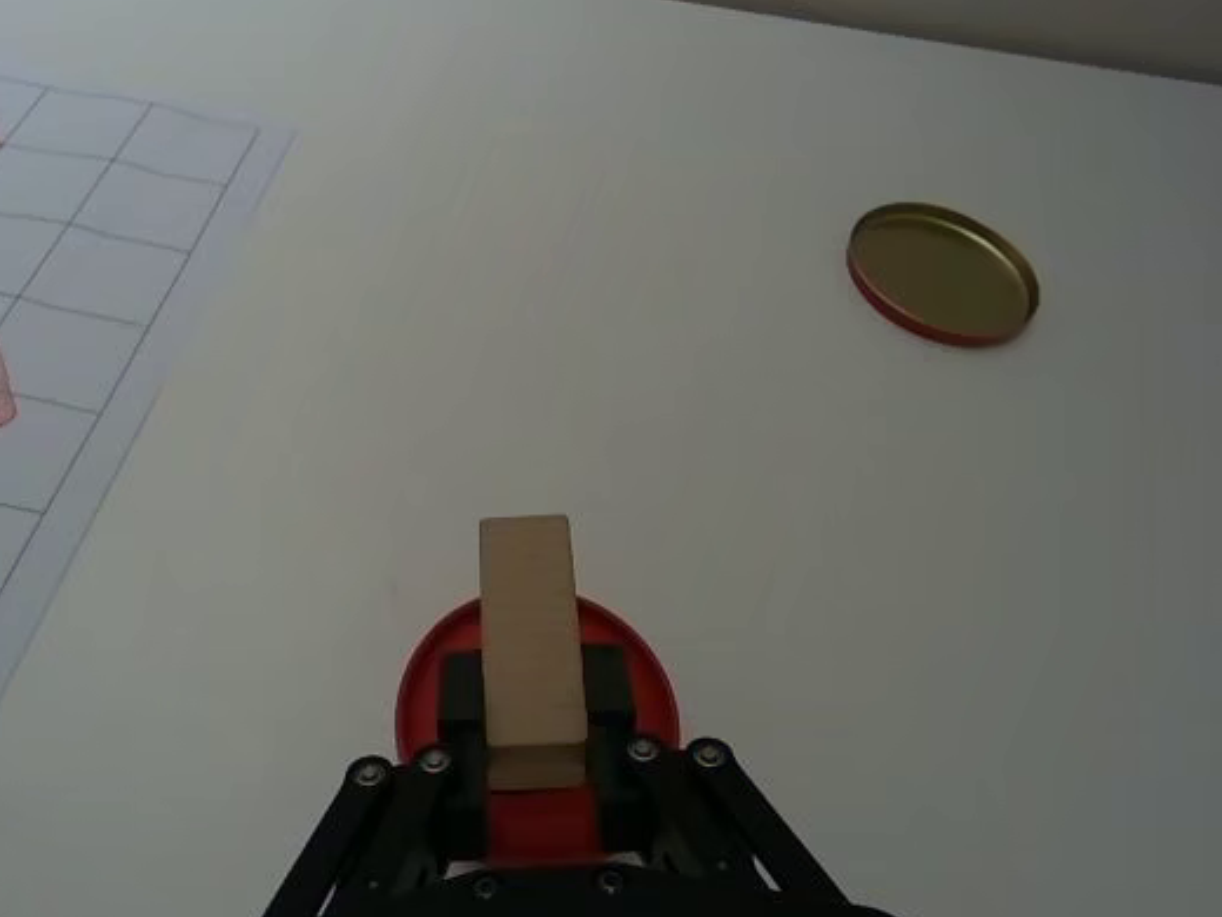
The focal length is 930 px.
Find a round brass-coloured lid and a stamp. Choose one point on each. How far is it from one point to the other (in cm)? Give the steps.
Round brass-coloured lid: at (943, 271), depth ≈ 31.3 cm
Stamp: at (532, 633), depth ≈ 16.8 cm
Gap in the image plane ≈ 17.1 cm
Depth gap = 31.3 - 16.8 = 14.5 cm
Distance = √(gap in the image plane² + depth gap²) = √(17.1² + 14.5²) = 22.4 cm
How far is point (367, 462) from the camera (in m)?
0.253
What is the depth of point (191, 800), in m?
0.201
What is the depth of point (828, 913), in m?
0.107
